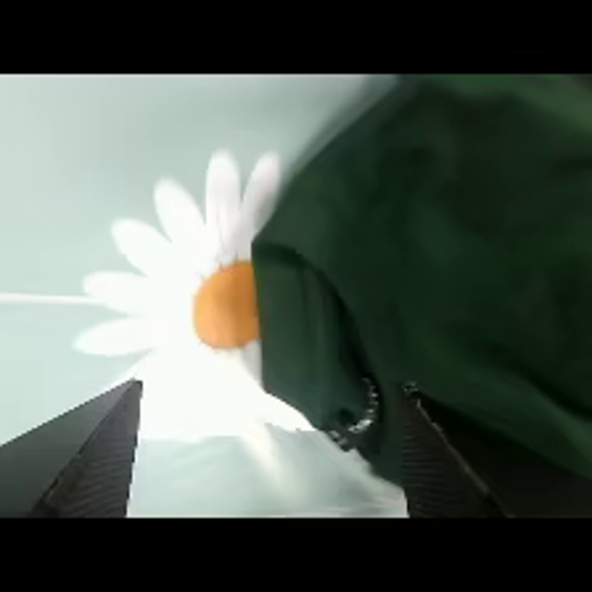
- Looking at this photo, what's the depth of the spot at pixel column 289, row 403, in centimeters?
- 27.1 centimeters
- Depth of the spot at pixel column 27, row 109 from the viewer, in centimeters?
- 18.5 centimeters
- Distance between the spot at pixel column 173, row 136 and the spot at pixel column 352, row 482 please
[centimeters]
- 18.3 centimeters
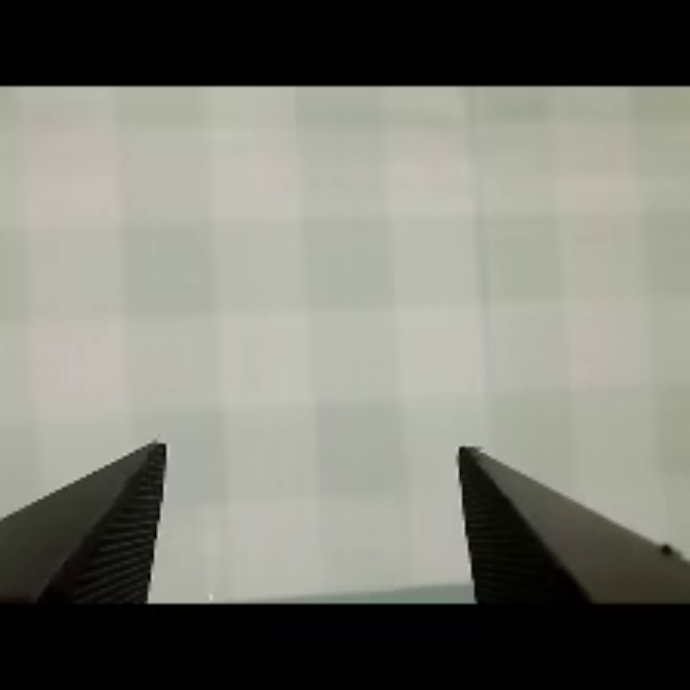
- Looking at this photo, what's the depth of the spot at pixel column 445, row 115, in centimeters?
- 32.2 centimeters
- Depth of the spot at pixel column 152, row 251 from the viewer, in centimeters?
- 31.0 centimeters
- Distance between the spot at pixel column 201, row 127 and the spot at pixel column 497, row 442 please
[centimeters]
- 18.5 centimeters
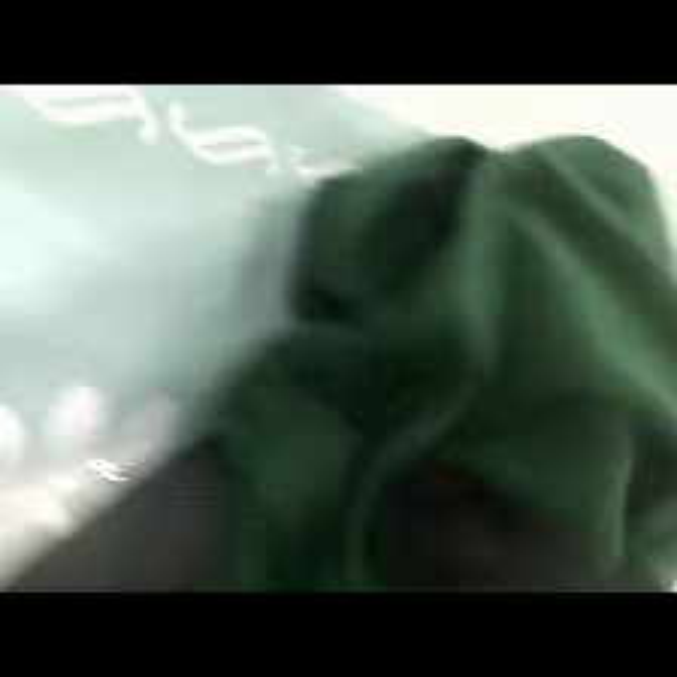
- Looking at this photo, what's the depth of the spot at pixel column 122, row 406, in centimeters?
- 15.5 centimeters
- Depth of the spot at pixel column 551, row 119 from the viewer, in centimeters?
- 22.9 centimeters
- Distance between the spot at pixel column 74, row 282 and the spot at pixel column 77, row 433 please
[centimeters]
- 3.3 centimeters
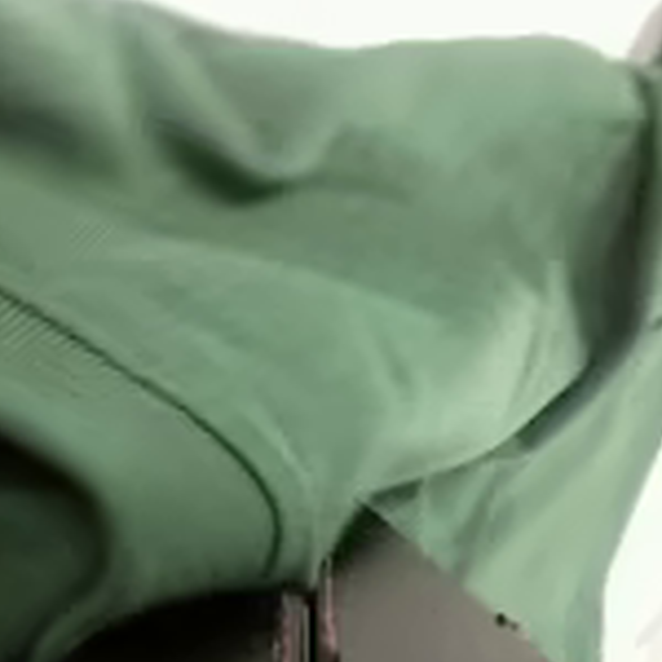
- Looking at this photo, what's the depth of the spot at pixel column 615, row 536, in centimeters?
- 47.8 centimeters
- Depth of the spot at pixel column 236, row 2 from the viewer, in centimeters?
- 24.5 centimeters
- Distance between the spot at pixel column 214, row 24 and the spot at pixel column 452, row 6 please
[centimeters]
- 9.7 centimeters
